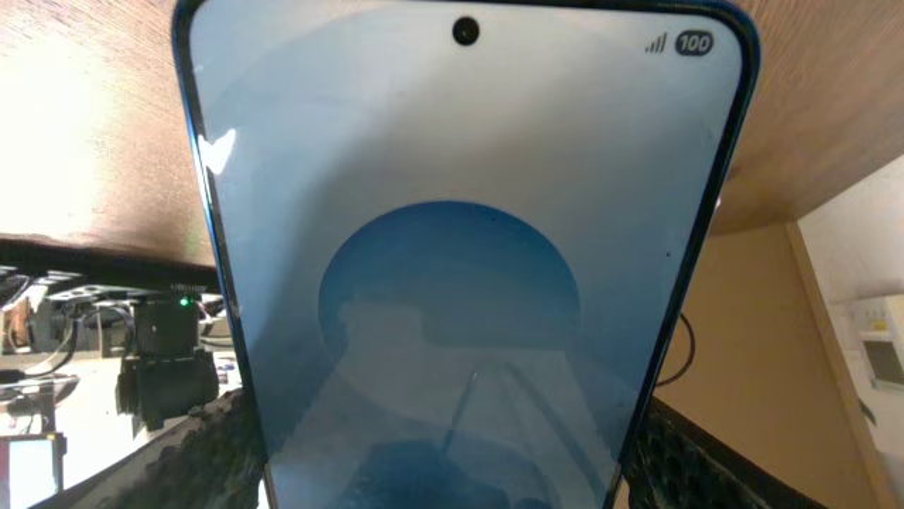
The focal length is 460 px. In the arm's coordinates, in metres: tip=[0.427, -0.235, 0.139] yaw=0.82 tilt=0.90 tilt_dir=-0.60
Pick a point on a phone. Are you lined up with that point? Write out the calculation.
Phone: pixel (462, 153)
Spot straight below the gripper: (448, 417)
Error right in the image ≈ 0.010 m
Error up in the image ≈ 0.039 m
Image right, in the arm's axes = (cos(yaw), sin(yaw)) = (cos(0.82), sin(0.82)) = (0.682, 0.731)
Image up, in the arm's axes = (-sin(yaw), cos(yaw)) = (-0.731, 0.682)
Move = error right × image right + error up × image up = 0.010 × (0.682, 0.731) + 0.039 × (-0.731, 0.682) = (-0.022, 0.034) m
New position = tip + move = (0.427, -0.235) + (-0.022, 0.034) = (0.405, -0.201) m
Length of the move = √((-0.022)² + 0.034²) = 0.040 m
Lined up (within 0.02 m)? 0.040 ≥ 0.02, so no
